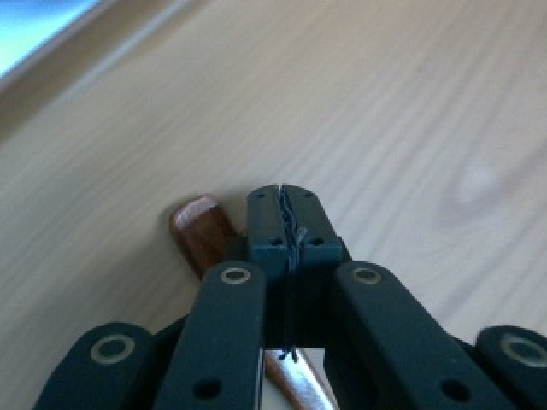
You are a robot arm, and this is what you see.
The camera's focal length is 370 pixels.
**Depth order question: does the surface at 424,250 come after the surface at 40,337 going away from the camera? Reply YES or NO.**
YES.

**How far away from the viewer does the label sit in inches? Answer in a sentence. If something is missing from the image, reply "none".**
none

